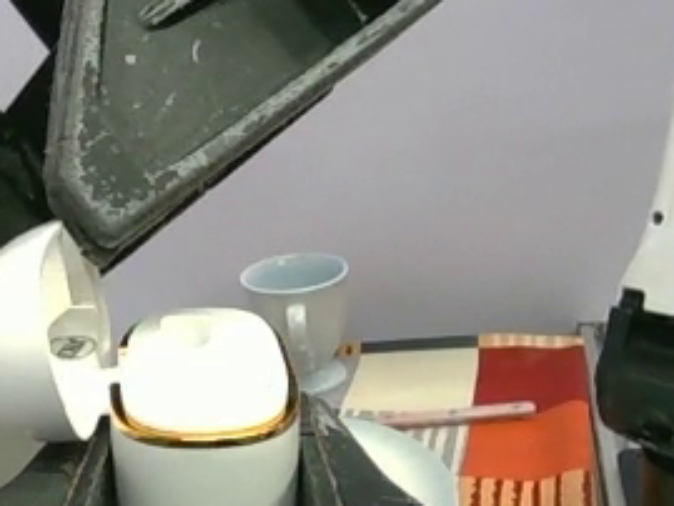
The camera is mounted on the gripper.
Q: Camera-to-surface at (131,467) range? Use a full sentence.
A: From the viewpoint of this photo, the surface at (131,467) is 11.2 centimeters away.
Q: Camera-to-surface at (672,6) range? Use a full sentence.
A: From the viewpoint of this photo, the surface at (672,6) is 76.5 centimeters away.
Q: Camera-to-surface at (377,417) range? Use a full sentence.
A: From the viewpoint of this photo, the surface at (377,417) is 74.1 centimeters away.
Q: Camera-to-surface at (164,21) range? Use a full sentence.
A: From the viewpoint of this photo, the surface at (164,21) is 14.5 centimeters away.
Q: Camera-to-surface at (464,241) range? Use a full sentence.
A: From the viewpoint of this photo, the surface at (464,241) is 84.0 centimeters away.
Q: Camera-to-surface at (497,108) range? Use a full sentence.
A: From the viewpoint of this photo, the surface at (497,108) is 80.2 centimeters away.
